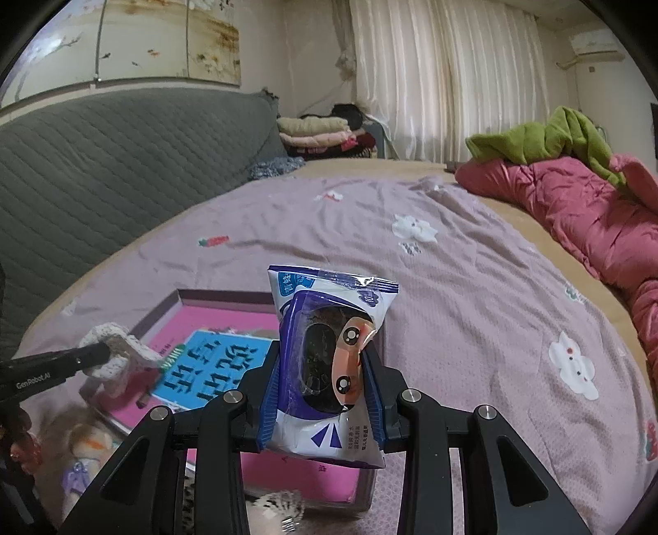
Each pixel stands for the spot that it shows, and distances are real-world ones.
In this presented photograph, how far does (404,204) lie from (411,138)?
217.9 cm

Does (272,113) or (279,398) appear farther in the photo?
(272,113)

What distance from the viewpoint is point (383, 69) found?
1829 millimetres

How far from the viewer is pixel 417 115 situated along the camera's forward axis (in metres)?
2.06

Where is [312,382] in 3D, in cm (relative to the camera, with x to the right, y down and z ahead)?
(-0.6, 4.5, 10.7)

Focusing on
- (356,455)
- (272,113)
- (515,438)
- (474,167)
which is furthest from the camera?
(272,113)

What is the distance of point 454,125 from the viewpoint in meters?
1.95

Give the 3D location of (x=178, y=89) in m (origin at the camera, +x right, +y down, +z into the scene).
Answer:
(-0.663, -0.869, 0.755)

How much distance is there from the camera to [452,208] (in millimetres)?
547

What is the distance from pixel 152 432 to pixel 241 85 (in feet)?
6.83

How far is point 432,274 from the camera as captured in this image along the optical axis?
0.34 m

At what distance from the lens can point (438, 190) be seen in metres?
0.63

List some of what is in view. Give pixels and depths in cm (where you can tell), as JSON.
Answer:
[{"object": "pink quilt", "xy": [583, 214]}, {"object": "grey headboard", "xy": [103, 152]}, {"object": "green blanket", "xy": [547, 137]}, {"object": "blue-and-white snack packet", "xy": [329, 362], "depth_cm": 11.0}]

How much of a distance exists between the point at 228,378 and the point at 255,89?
2.16 meters

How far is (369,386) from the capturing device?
9.1cm

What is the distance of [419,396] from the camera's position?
3.07 inches

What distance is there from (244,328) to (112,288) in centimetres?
35.9

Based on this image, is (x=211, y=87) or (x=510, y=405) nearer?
(x=510, y=405)
